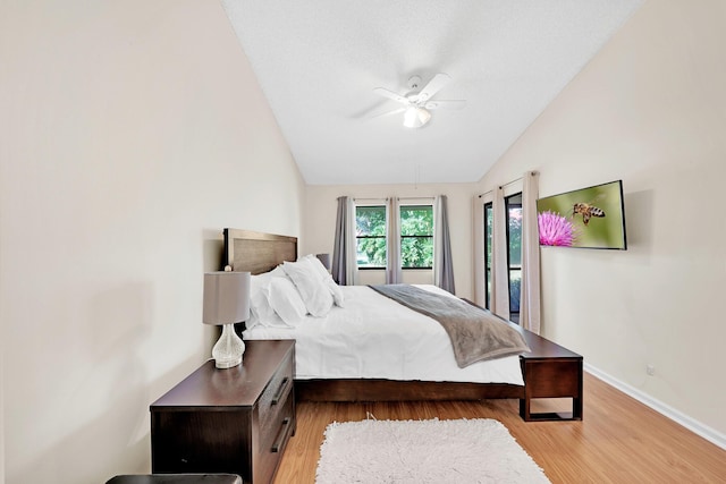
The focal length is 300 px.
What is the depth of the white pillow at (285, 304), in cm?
208.2
